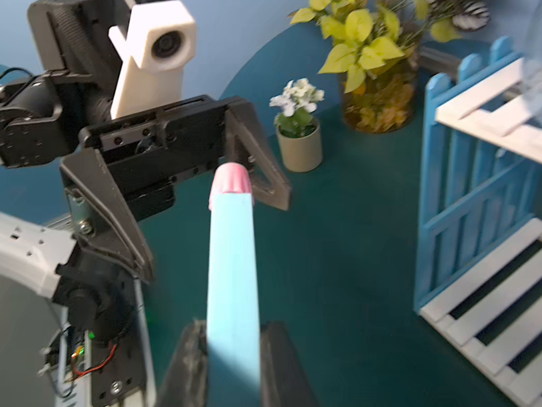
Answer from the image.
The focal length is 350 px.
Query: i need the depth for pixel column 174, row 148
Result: Roughly 8.9 inches.
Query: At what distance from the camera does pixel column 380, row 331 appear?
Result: Roughly 18.7 inches.
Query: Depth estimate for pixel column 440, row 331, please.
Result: Roughly 18.0 inches.
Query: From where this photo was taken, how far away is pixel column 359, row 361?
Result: Roughly 17.9 inches.
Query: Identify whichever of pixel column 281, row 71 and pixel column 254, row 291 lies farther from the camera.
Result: Pixel column 281, row 71.
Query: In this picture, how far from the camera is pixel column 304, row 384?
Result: Roughly 2.9 inches.
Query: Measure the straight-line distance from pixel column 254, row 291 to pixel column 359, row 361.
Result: Roughly 15.7 inches.
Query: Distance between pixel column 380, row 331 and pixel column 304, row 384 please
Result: Roughly 17.1 inches.
